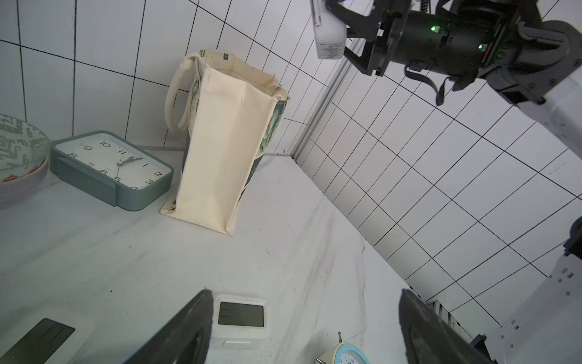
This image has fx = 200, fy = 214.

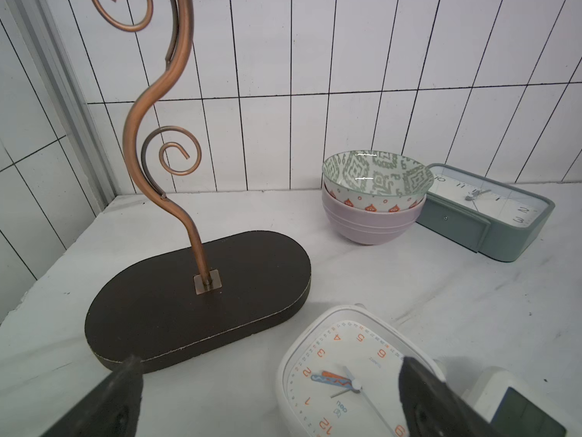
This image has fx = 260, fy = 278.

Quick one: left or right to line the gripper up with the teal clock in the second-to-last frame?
left
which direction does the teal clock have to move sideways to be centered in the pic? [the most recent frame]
left
